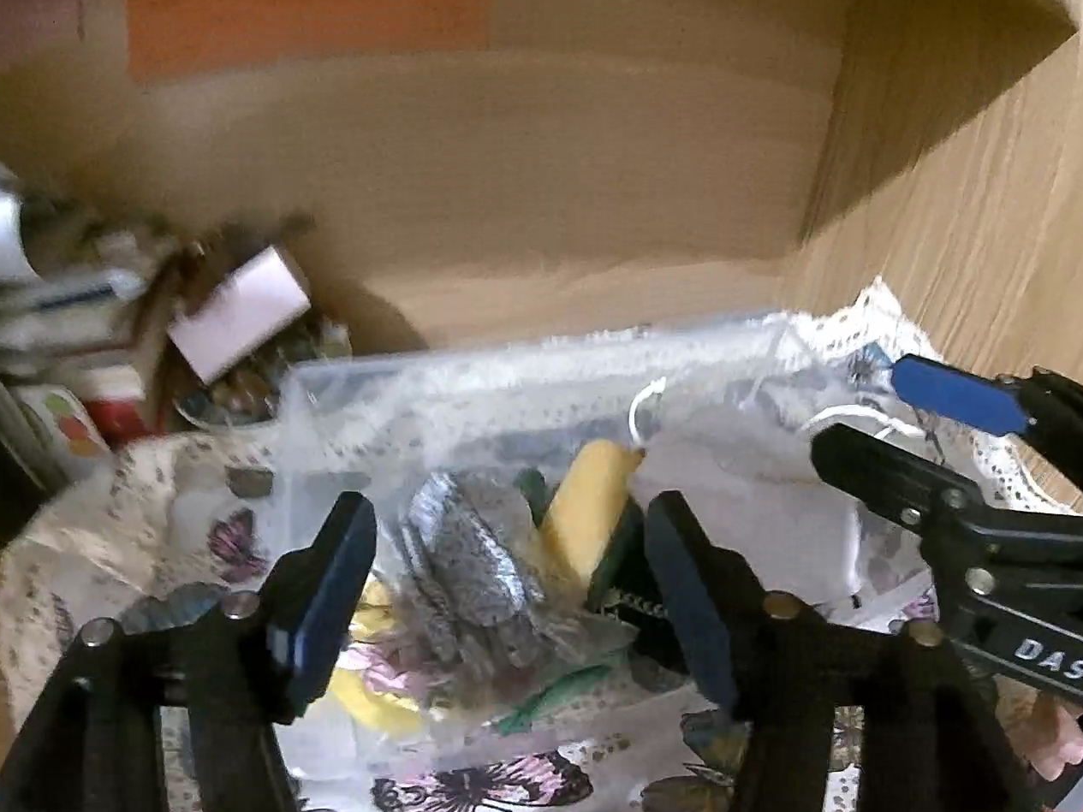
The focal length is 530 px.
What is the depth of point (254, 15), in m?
0.208
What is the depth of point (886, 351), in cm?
35.5
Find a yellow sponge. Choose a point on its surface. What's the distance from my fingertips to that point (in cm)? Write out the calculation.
Where the fingertips would meet: at (511, 504), depth ≈ 13.1 cm
Yellow sponge: at (590, 500), depth ≈ 18.2 cm
Forward = object depth − fingertip depth = 18.2 − 13.1 = 5.1 cm
Right of the fingertips ≈ 2.8 cm
Down from the fingertips ≈ 1.3 cm
Straight-line distance = √(forward² + right² + down²) = √(5.1² + 2.8² + 1.3²) = 6.0 cm
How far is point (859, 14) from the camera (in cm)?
29.7
